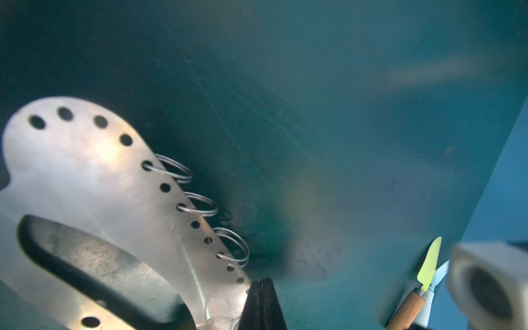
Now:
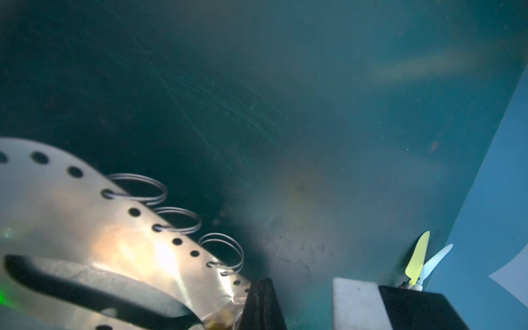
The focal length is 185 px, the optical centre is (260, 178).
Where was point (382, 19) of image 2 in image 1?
[401, 28]
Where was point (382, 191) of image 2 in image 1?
[396, 195]
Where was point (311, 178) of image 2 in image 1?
[331, 181]
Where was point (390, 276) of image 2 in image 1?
[402, 281]
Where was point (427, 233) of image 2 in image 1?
[439, 238]
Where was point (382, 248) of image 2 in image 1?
[395, 252]
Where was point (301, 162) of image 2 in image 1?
[322, 166]
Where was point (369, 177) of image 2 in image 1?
[384, 181]
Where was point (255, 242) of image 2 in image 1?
[276, 243]
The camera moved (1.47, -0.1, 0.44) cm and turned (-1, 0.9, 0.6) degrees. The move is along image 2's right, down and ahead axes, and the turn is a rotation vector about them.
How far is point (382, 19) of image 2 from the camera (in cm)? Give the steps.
Same point in image 1: (401, 28)
Lens distortion: small, but non-square pixels can throw off triangulation
Estimated depth ≈ 14.3 cm
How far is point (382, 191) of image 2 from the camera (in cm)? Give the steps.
Same point in image 1: (396, 195)
Lens distortion: small
Without the rotation = (396, 195) rotated by (1, -0.9, -0.6) degrees = (392, 190)
Parallax in x = 392 − 382 = 10 px
Pixels from centre = 392 − 260 = 132 px
Depth = (focal length × move right − pixels from centre × move ahead) ÷ parallax = (185 × 1.47 − 132 × 0.44) ÷ 10 = (271.95 − 58.08) ÷ 10 = 213.87 ÷ 10 = 21.4 cm
